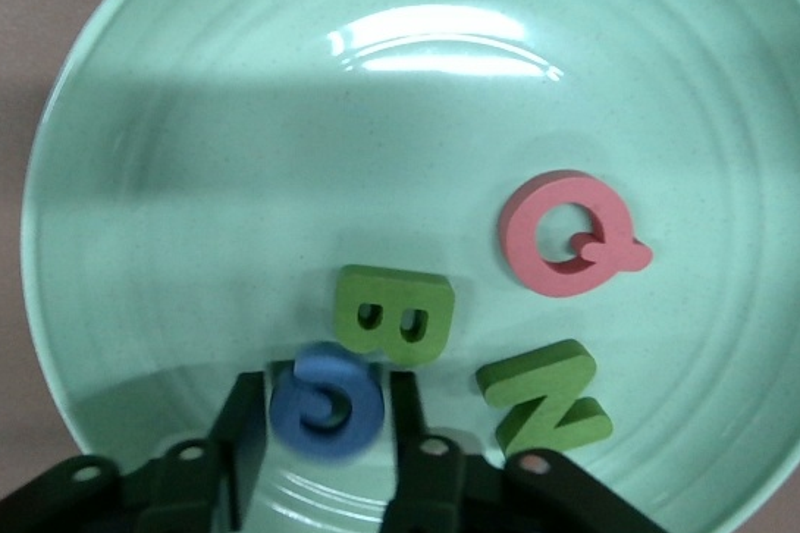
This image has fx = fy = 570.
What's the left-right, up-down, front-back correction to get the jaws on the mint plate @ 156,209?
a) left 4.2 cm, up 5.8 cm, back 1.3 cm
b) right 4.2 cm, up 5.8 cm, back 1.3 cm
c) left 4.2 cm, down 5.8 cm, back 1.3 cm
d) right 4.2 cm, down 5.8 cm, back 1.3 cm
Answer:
a) left 4.2 cm, up 5.8 cm, back 1.3 cm
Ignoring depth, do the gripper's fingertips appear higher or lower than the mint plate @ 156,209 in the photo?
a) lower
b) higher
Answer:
a) lower
